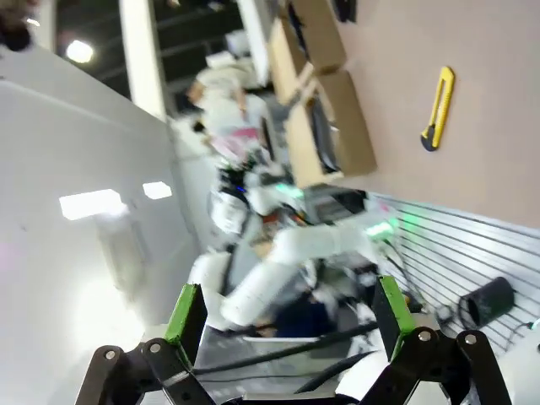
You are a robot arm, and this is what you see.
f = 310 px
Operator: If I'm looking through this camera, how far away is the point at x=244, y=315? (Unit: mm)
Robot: 920
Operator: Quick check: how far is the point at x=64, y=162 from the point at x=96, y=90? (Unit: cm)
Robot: 133.9
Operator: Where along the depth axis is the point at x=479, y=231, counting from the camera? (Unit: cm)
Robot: 53.6
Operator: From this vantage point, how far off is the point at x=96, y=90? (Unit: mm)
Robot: 3092
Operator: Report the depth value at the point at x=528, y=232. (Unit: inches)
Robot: 15.4
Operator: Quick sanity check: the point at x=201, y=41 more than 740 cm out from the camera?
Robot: no
